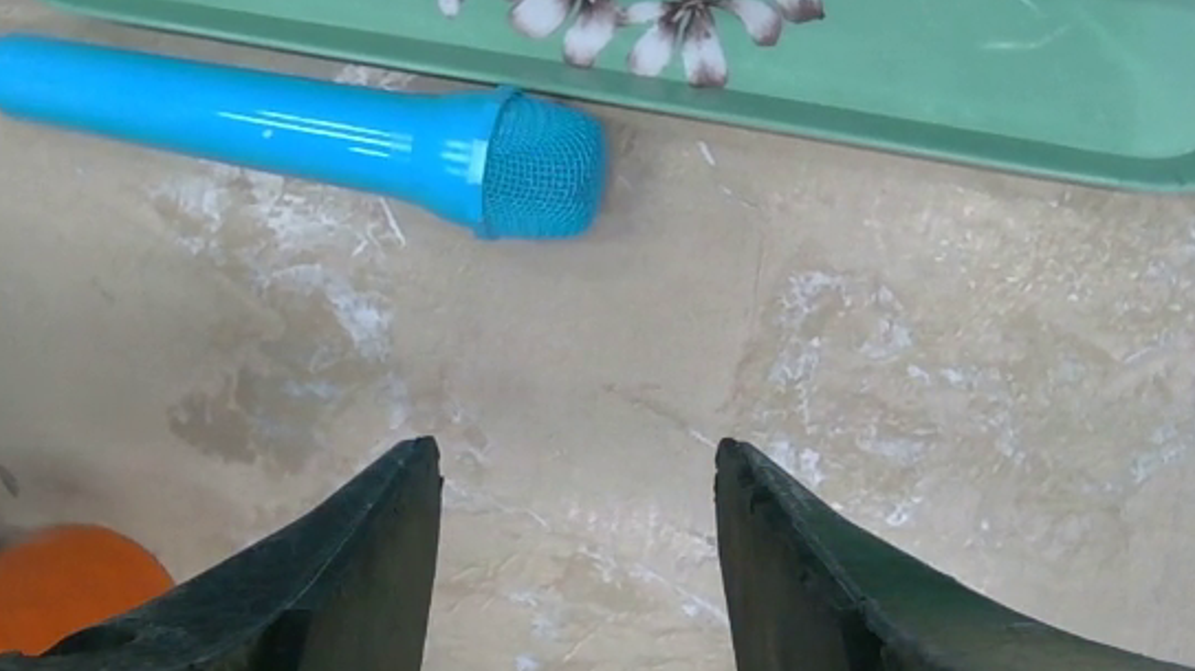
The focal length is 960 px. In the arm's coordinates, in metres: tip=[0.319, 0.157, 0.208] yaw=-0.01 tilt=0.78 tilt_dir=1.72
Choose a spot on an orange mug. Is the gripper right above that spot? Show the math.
Orange mug: pixel (42, 586)
Spot straight below the gripper: (658, 393)
Error right in the picture ≈ -0.215 m
Error up in the picture ≈ -0.069 m
Picture right, in the arm's axes = (cos(yaw), sin(yaw)) = (cos(-0.01), sin(-0.01)) = (1.000, -0.010)
Picture up, in the arm's axes = (-sin(yaw), cos(yaw)) = (0.010, 1.000)
Move = error right × picture right + error up × picture up = -0.215 × (1.000, -0.010) + (-0.069) × (0.010, 1.000) = (-0.216, -0.067) m
Target = tip + move = (0.319, 0.157) + (-0.216, -0.067) = (0.103, 0.090) m
Length of the move = √((-0.216)² + (-0.067)²) = 0.226 m
Lined up (within 0.02 m)? 0.226 ≥ 0.02, so no
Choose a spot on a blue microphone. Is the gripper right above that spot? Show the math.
Blue microphone: pixel (491, 157)
Spot straight below the gripper: (658, 393)
Error right in the picture ≈ -0.047 m
Error up in the picture ≈ 0.077 m
Picture right, in the arm's axes = (cos(yaw), sin(yaw)) = (cos(-0.01), sin(-0.01)) = (1.000, -0.010)
Picture up, in the arm's axes = (-sin(yaw), cos(yaw)) = (0.010, 1.000)
Move = error right × picture right + error up × picture up = -0.047 × (1.000, -0.010) + 0.077 × (0.010, 1.000) = (-0.046, 0.077) m
Target = tip + move = (0.319, 0.157) + (-0.046, 0.077) = (0.273, 0.234) m
Length of the move = √((-0.046)² + 0.077²) = 0.090 m
Lined up (within 0.02 m)? 0.090 ≥ 0.02, so no
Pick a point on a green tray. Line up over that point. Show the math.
Green tray: pixel (995, 58)
Spot straight below the gripper: (658, 393)
Error right in the picture ≈ 0.108 m
Error up in the picture ≈ 0.111 m
Picture right, in the arm's axes = (cos(yaw), sin(yaw)) = (cos(-0.01), sin(-0.01)) = (1.000, -0.010)
Picture up, in the arm's axes = (-sin(yaw), cos(yaw)) = (0.010, 1.000)
Move = error right × picture right + error up × picture up = 0.108 × (1.000, -0.010) + 0.111 × (0.010, 1.000) = (0.109, 0.110) m
Target = tip + move = (0.319, 0.157) + (0.109, 0.110) = (0.428, 0.267) m
Length of the move = √(0.109² + 0.110²) = 0.155 m
Lined up already (within 0.02 m)? 0.155 ≥ 0.02, so no
